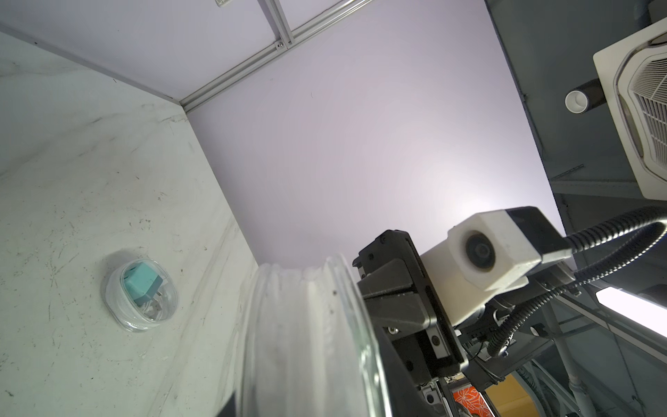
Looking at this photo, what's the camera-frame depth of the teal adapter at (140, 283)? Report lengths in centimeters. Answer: Approx. 35.6 cm.
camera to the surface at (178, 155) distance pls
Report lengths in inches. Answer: Approx. 24.5 in.
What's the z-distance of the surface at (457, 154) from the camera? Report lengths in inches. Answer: Approx. 29.4 in.
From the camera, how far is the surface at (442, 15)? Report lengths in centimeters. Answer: Approx. 69.8 cm.
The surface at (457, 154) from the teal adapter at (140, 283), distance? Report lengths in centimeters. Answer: Approx. 84.2 cm.
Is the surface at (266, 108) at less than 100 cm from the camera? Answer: Yes.
